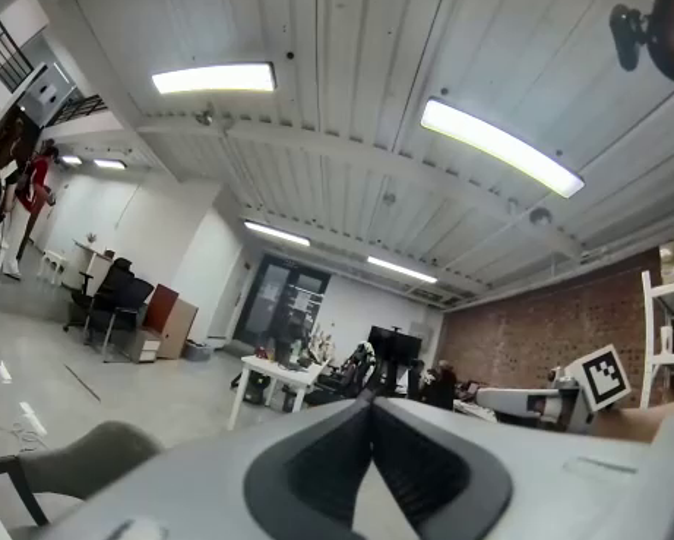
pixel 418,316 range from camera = 434.0 cm
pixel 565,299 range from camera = 182.6 cm
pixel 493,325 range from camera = 300.3 cm
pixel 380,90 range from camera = 143.0 cm
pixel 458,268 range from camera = 354.7 cm
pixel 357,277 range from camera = 439.7 cm
